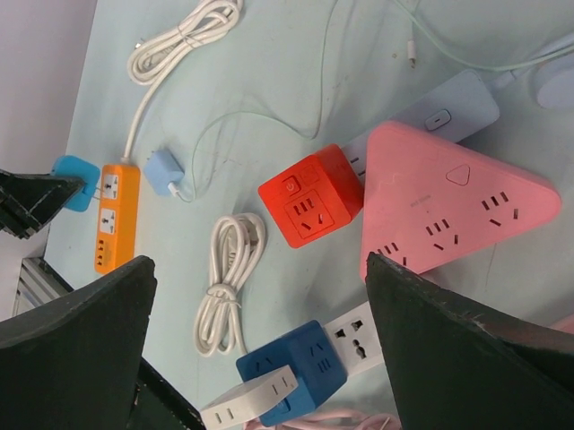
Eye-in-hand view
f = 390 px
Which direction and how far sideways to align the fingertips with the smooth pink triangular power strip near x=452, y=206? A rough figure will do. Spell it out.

Fourteen centimetres right.

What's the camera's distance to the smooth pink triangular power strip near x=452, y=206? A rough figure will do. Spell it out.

Twenty-eight centimetres.

